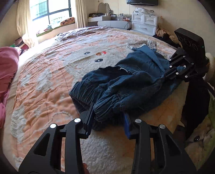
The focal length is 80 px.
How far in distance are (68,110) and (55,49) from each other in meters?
0.589

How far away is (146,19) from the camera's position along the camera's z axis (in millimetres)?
994

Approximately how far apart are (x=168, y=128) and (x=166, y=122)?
1.8 centimetres

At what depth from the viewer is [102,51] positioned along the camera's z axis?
0.377 metres

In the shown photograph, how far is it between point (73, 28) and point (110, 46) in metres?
2.695

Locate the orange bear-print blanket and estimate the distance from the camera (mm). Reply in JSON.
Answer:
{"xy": [53, 80], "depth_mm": 249}

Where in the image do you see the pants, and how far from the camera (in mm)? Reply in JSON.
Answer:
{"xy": [134, 83], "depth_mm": 125}

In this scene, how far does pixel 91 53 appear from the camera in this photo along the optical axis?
37.4 cm

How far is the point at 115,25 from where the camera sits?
1.573 m

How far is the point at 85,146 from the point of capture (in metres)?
0.107

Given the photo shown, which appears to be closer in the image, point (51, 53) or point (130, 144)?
point (130, 144)

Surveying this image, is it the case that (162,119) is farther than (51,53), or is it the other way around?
(51,53)

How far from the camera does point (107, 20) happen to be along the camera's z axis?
180.5cm

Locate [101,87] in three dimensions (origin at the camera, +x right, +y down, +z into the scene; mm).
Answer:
(-10, 3, 135)

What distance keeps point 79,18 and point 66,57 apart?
263.1 cm

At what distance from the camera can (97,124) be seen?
0.428ft

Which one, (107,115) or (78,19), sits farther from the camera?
(78,19)

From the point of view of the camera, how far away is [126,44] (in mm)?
453

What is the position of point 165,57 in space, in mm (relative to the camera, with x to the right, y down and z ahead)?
(304, -145, 335)
